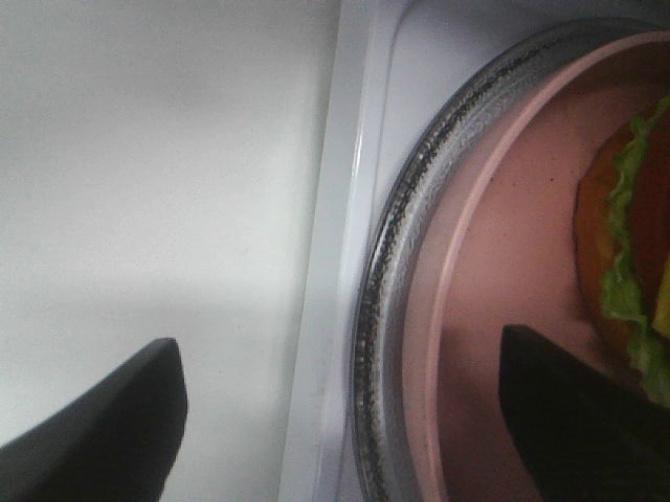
1. In the image from the wrist camera, what shift lines the gripper up on the burger? Measure in centimetres.
right: 8.9, up: 2.3
2. What's the distance between the gripper's fingertips and the salmon-pink plate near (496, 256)? Measure in centimetres. Leave out the unit.
8.6
